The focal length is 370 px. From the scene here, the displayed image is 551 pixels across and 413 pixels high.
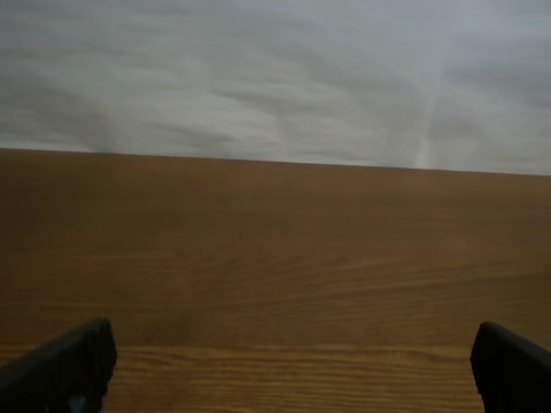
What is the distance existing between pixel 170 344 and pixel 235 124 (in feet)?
1.32

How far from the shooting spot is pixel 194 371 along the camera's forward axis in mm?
287

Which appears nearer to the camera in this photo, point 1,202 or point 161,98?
point 1,202

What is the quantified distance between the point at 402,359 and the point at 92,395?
0.887 feet

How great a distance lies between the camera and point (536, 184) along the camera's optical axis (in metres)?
0.63

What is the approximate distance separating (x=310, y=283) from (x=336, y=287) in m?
0.03

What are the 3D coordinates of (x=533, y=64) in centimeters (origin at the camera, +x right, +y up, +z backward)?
(40.9, 22.5, -56.9)

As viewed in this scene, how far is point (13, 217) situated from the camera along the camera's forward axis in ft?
1.52

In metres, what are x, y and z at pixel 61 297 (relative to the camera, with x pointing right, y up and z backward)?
(-0.198, -0.084, -0.349)

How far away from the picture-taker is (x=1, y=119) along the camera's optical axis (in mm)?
616

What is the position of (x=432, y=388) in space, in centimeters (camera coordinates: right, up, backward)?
(12.0, -13.9, -27.9)

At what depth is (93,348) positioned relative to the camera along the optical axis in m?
0.09

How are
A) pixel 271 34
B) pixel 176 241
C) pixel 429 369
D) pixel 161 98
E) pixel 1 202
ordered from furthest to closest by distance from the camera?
pixel 161 98 → pixel 271 34 → pixel 1 202 → pixel 176 241 → pixel 429 369

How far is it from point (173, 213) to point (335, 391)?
11.98 inches

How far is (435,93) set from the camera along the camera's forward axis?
0.59 metres

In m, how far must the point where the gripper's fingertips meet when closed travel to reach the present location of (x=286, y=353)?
0.22

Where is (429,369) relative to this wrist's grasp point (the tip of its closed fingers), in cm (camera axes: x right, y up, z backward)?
(12.1, -9.6, -19.7)

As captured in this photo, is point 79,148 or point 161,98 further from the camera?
point 79,148

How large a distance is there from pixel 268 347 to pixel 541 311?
274 mm

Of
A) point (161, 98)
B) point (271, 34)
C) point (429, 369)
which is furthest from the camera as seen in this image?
point (161, 98)

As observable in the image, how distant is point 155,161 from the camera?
629 mm

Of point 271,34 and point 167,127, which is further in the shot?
point 167,127

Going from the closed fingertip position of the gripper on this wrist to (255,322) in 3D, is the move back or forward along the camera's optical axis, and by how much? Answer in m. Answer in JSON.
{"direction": "forward", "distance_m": 0.235}

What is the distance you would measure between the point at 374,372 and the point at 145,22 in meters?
0.54

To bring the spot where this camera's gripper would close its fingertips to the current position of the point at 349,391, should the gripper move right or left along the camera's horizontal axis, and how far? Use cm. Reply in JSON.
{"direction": "right", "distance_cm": 5.2}

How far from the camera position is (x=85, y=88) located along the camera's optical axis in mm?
592

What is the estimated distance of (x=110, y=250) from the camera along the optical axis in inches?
16.26
